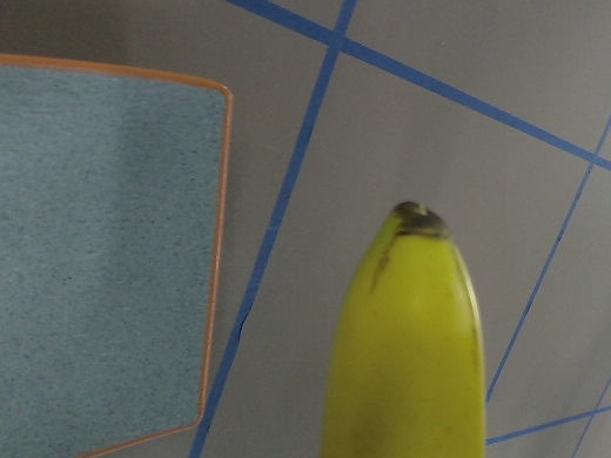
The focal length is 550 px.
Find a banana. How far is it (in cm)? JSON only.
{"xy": [407, 406], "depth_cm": 12.0}
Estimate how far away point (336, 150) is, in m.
0.40
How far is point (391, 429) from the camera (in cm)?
12.0
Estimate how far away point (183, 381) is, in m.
0.31
